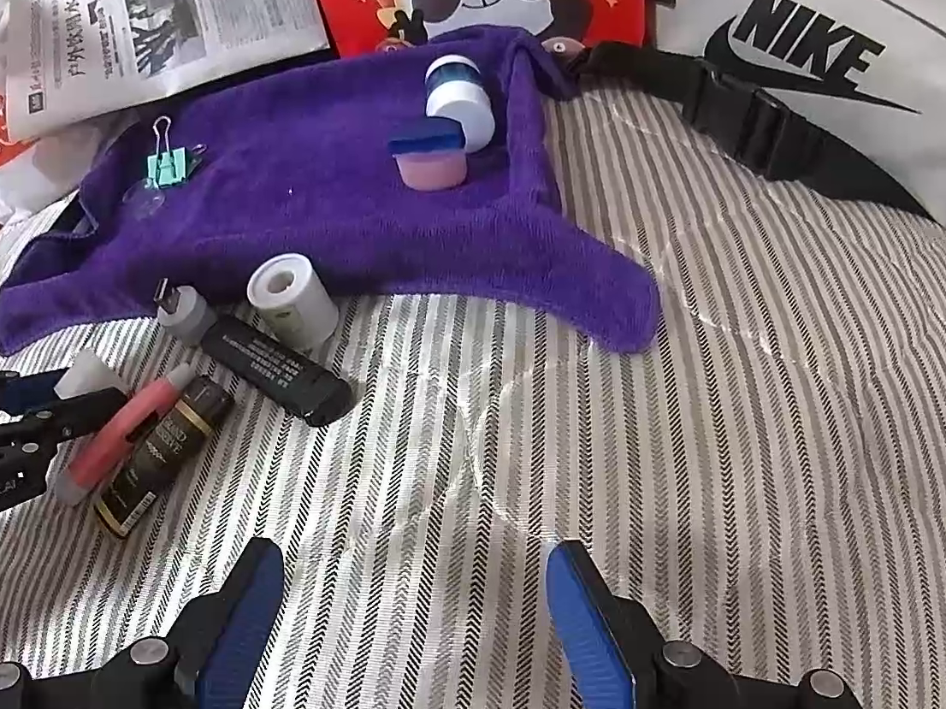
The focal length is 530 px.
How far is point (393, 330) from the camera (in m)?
0.212
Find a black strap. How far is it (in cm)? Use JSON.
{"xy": [758, 131], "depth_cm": 20.6}
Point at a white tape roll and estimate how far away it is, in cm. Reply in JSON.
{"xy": [287, 293], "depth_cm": 19.6}
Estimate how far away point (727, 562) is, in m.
0.137
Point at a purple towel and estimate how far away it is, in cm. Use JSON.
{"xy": [298, 169], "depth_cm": 29.5}
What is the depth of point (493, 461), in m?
0.174
